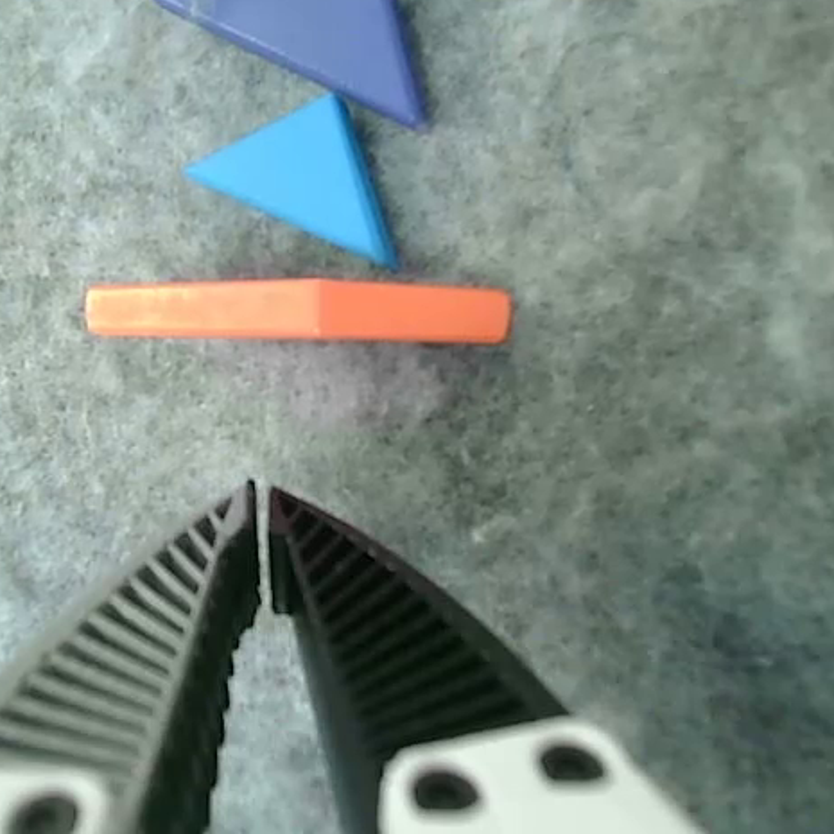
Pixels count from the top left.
Give an estimate of the overall length of the orange parallelogram near (298, 311). Tell me briefly.
Answer:
around 8.4 cm
what's the real distance the orange parallelogram near (298, 311) to the blue triangle near (298, 174)
Tell me briefly.
Answer:
Around 4.3 cm.
